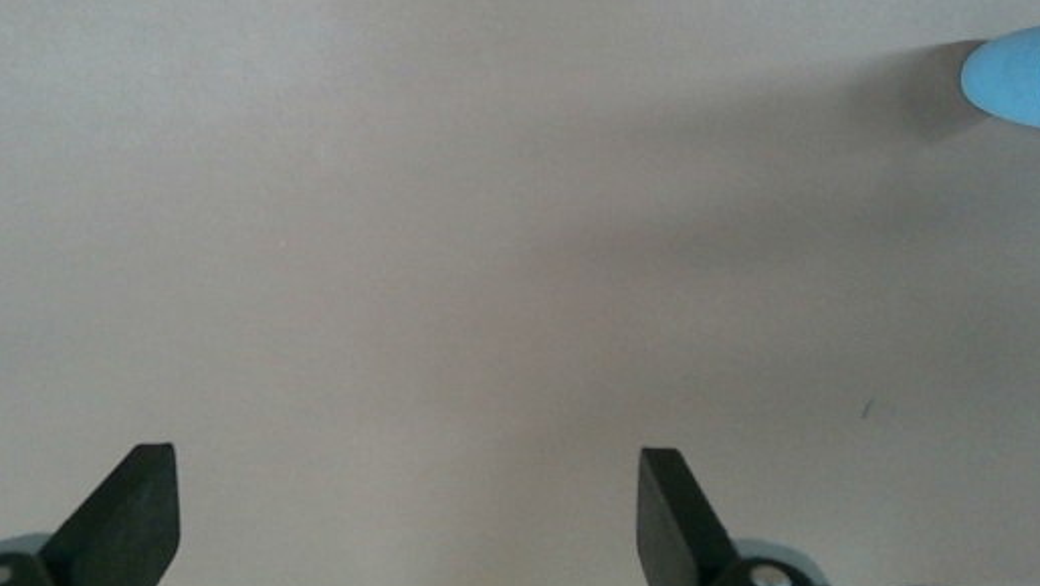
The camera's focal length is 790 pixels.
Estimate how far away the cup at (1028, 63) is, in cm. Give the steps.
Real span: about 6.4 cm
Edge pixels: (1028, 29), (1028, 126)
Span in the image = 126 - 29 = 97 px
Depth = focal length * real span / span in the image = 790 * 6.4 / 97 = 52.1 cm
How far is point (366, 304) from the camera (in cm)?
62.5
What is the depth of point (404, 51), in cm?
59.3
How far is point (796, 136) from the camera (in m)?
0.602
